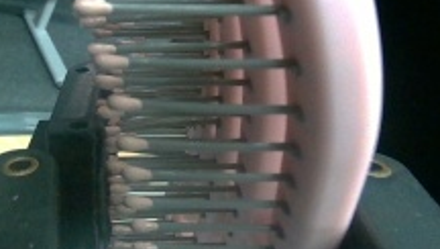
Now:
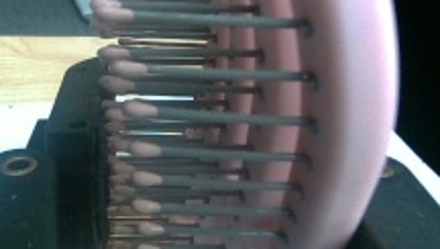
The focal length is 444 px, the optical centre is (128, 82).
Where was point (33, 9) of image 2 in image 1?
[9, 74]
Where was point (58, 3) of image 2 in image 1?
[32, 68]
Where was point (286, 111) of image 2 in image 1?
moved
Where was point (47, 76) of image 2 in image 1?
hidden
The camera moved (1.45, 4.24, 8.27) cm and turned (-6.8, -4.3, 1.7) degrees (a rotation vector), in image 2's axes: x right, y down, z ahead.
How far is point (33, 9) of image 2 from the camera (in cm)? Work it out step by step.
Same point in image 1: (9, 74)
Lens distortion: small
With the camera's turn undone = (9, 74) rotated by (6.8, 4.3, -1.7) degrees = (42, 25)
Parallax in y = 25 − 9 = 16 px
Pixels from centre = 25 − 82 = -57 px
Depth = (focal length × move down − pixels from centre × move ahead) / parallax = (444 × 4.24 − (-57) × 8.27) / 16 = (1882.56 − (-471.39)) / 16 = 2353.95 / 16 = 147.1 cm
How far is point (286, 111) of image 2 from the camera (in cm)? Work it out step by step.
Same point in image 1: it moved, so can't triangulate
Depth by eye ≈ 6.3 cm
